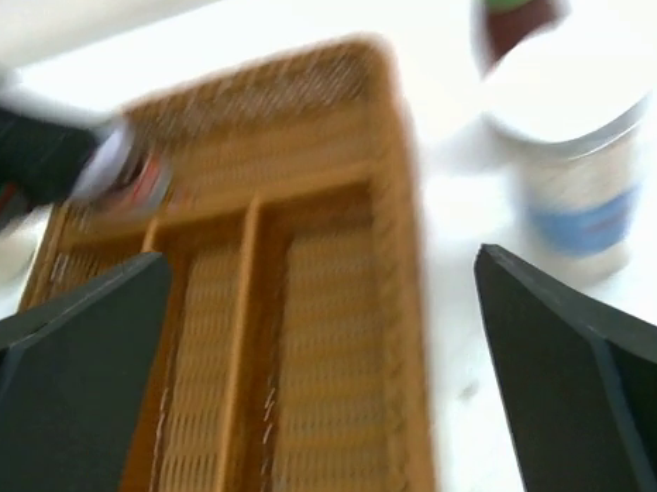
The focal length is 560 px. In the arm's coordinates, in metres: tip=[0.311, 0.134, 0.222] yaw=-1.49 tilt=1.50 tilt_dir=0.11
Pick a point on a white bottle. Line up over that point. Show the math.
White bottle: pixel (568, 148)
Going straight down, the gripper lands at: (479, 424)
Gap right in the picture ≈ 0.074 m
Gap up in the picture ≈ 0.069 m
Picture right, in the arm's axes = (cos(yaw), sin(yaw)) = (cos(-1.49), sin(-1.49)) = (0.081, -0.997)
Picture up, in the arm's axes = (-sin(yaw), cos(yaw)) = (0.997, 0.081)
Move = gap right × picture right + gap up × picture up = 0.074 × (0.081, -0.997) + 0.069 × (0.997, 0.081) = (0.075, -0.068) m
Goal = tip + move = (0.311, 0.134) + (0.075, -0.068) = (0.386, 0.066) m
Distance to move = √(0.075² + (-0.068)²) = 0.101 m
Already lined up (within 0.02 m)? 0.101 ≥ 0.02, so no
